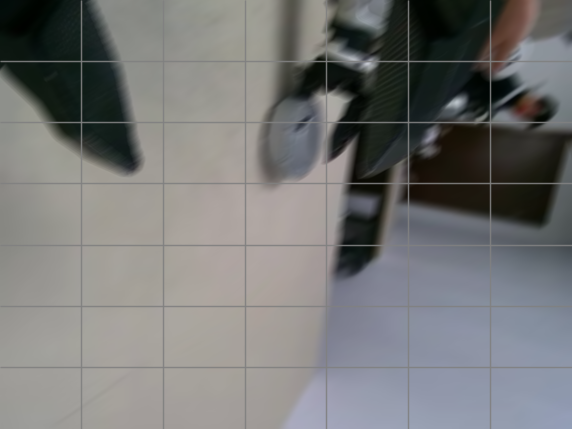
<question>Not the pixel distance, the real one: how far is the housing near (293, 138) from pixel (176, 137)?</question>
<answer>5.7 inches</answer>
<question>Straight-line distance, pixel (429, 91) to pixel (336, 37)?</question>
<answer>12.1 inches</answer>
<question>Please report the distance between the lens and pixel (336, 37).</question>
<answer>13.3 inches</answer>
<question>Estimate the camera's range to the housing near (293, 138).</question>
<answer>14.4 inches</answer>
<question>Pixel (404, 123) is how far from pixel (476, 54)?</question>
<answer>0.7 inches</answer>
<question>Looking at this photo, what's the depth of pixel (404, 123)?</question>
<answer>2.9 inches</answer>
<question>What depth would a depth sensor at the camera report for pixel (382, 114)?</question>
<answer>3.3 inches</answer>
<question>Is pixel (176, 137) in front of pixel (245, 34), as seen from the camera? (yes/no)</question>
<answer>Yes</answer>
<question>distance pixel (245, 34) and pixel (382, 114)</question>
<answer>10.2 inches</answer>
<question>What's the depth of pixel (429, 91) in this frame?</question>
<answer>2.6 inches</answer>
